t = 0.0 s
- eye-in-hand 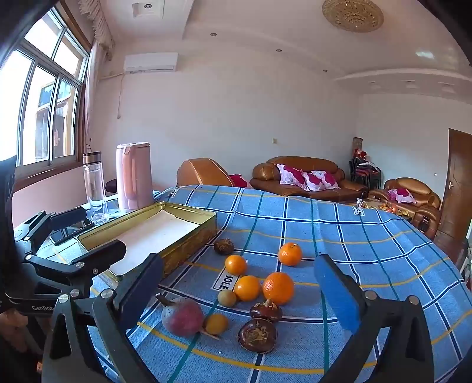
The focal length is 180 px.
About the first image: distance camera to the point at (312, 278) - 0.28 metres
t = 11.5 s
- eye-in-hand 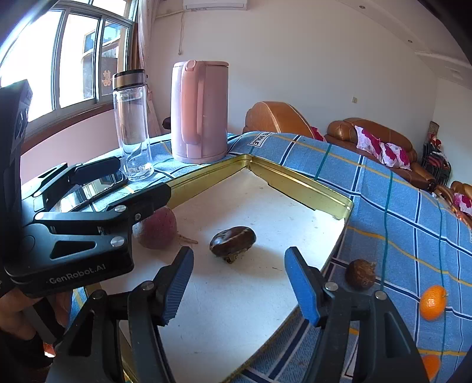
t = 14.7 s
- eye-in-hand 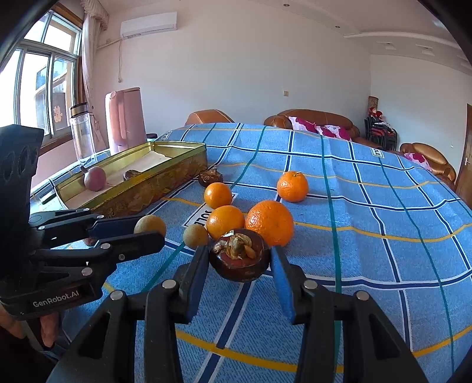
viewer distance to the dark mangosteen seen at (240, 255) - 0.11 metres
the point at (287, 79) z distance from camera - 2.37 metres
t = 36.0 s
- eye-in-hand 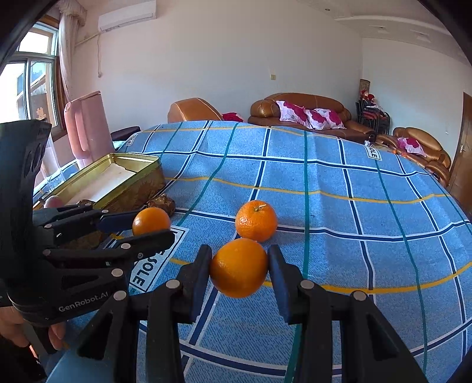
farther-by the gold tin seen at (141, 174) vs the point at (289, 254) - 0.07 metres
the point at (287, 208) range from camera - 0.24 metres
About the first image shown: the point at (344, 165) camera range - 3.75 metres
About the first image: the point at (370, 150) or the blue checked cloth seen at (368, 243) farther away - the point at (370, 150)
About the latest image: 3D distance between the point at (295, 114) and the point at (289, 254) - 2.35 metres
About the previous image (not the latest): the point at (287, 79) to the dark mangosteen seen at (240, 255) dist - 3.15 metres
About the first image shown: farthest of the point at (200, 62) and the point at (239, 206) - the point at (200, 62)
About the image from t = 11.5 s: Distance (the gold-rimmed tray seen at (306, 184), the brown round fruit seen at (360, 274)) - 0.15 metres
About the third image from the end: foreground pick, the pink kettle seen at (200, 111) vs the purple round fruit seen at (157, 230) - the purple round fruit
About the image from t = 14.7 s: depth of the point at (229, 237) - 0.12 metres
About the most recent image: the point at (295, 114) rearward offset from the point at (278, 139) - 1.74 metres
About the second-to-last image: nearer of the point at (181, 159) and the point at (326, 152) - the point at (181, 159)
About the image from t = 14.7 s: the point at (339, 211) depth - 0.22 metres
